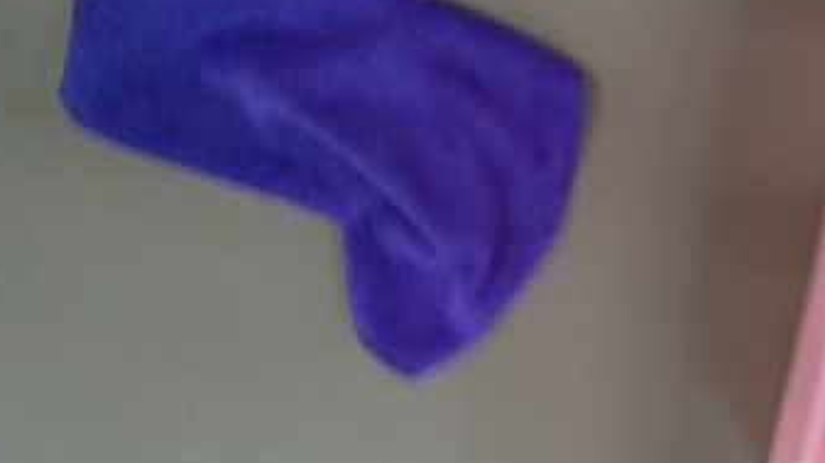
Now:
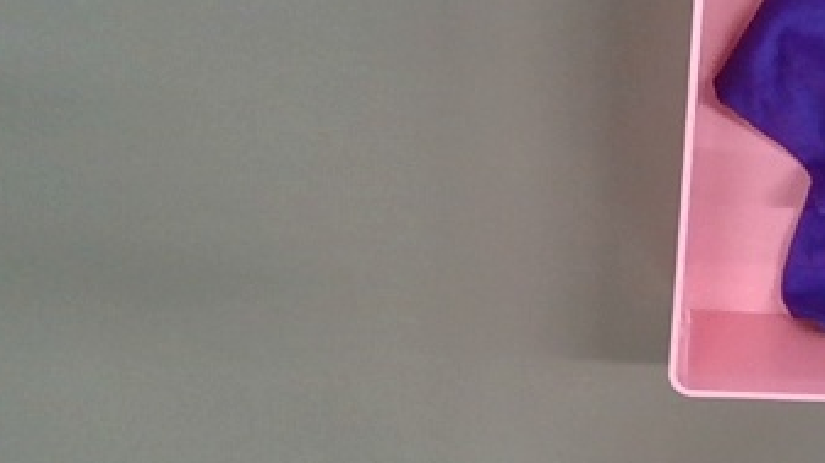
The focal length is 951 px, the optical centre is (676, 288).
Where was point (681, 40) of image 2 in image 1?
[811, 197]
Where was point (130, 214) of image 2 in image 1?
[93, 341]
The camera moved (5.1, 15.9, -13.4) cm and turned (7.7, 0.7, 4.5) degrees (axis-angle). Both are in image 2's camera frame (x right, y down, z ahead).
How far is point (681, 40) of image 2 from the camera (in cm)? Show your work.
Same point in image 1: (811, 197)
Lens distortion: small
With the camera's turn undone = (811, 197) rotated by (-7.7, -0.7, -4.5) degrees = (796, 315)
Disparity in y = 315 - 40 = 275 px
Pixels from centre = 315 - 288 = 27 px
Depth = (focal length * move down - pixels from centre * move ahead) / disparity = (951 * 15.9 - 27 * (-13.4)) / 275 = (15120.9 - (-361.8)) / 275 = 15482.7 / 275 = 56.3 cm
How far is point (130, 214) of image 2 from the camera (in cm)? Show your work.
Same point in image 1: (93, 341)
Lens distortion: small
With the camera's turn undone = (93, 341) rotated by (-7.7, -0.7, -4.5) degrees = (76, 520)
Disparity in y = 520 - 214 = 306 px
Pixels from centre = 520 - 288 = 232 px
Depth = (focal length * move down - pixels from centre * move ahead) / disparity = (951 * 15.9 - 232 * (-13.4)) / 306 = (15120.9 - (-3108.8)) / 306 = 18229.7 / 306 = 59.6 cm
